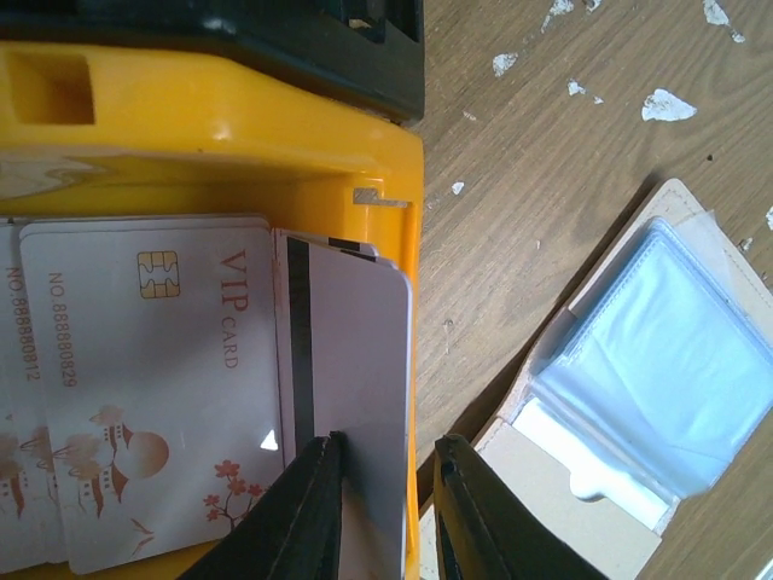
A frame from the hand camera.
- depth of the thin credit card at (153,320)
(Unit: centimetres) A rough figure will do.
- About 12 cm.
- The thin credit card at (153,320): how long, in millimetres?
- About 84 mm.
